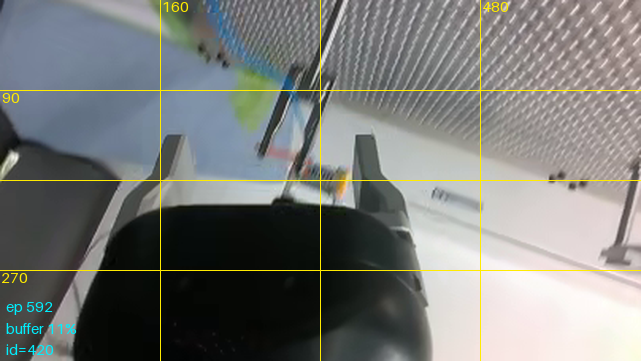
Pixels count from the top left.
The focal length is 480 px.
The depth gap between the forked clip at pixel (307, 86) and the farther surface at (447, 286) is 84.8 cm.
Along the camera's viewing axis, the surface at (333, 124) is 76.8 cm out.
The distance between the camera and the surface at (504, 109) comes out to 52.1 cm.
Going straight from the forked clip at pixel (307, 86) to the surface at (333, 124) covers 46.5 cm.
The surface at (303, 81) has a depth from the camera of 30.6 cm.
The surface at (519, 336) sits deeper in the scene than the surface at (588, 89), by 69.5 cm.
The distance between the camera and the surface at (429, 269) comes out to 116.3 cm.
